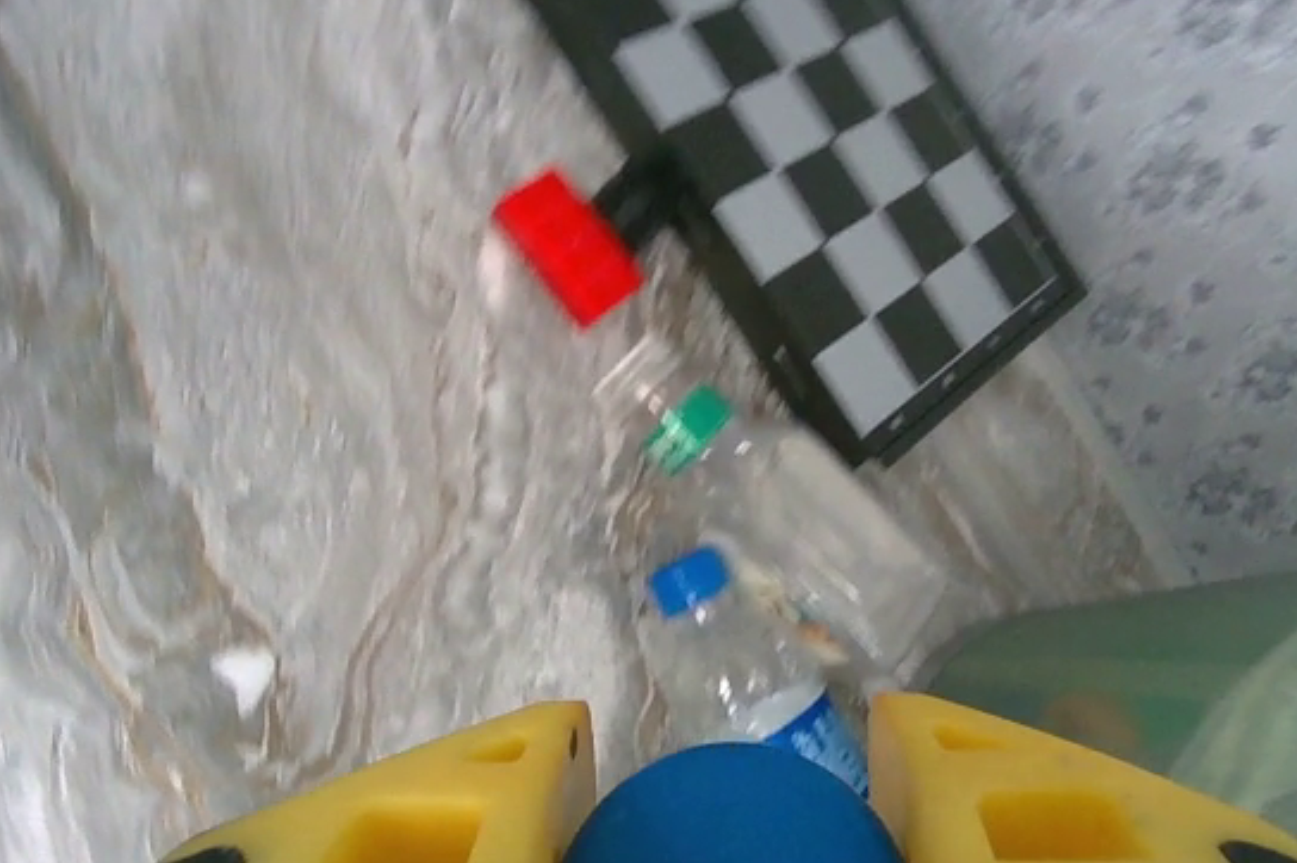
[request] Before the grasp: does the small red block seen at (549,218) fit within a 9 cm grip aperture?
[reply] yes
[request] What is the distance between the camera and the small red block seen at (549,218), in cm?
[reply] 38.8 cm
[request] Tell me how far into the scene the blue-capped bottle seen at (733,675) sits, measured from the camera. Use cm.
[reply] 35.3 cm
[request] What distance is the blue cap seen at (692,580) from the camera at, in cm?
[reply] 35.9 cm
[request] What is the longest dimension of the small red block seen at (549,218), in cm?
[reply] 6.2 cm
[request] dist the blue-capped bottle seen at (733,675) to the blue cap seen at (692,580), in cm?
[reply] 3.9 cm
